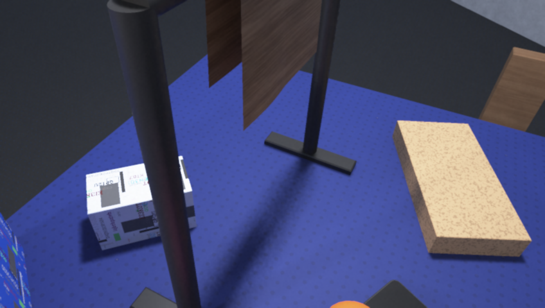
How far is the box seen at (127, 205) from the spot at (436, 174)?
approx. 45.2 centimeters

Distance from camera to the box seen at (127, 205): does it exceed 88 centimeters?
no

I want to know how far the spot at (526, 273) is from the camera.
approx. 55.0 centimeters

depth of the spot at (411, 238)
approx. 58.5 centimeters

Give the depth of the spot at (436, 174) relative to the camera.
approx. 62.9 centimeters

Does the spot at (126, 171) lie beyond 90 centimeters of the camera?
no

